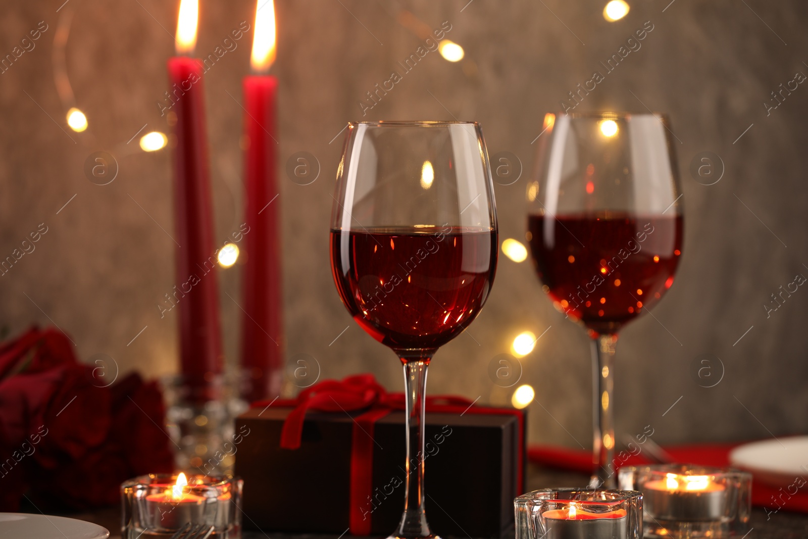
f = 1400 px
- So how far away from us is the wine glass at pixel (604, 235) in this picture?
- 73.5 centimeters
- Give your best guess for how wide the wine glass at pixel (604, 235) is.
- 8.1 centimeters
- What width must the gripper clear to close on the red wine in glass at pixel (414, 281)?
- 7.0 centimeters
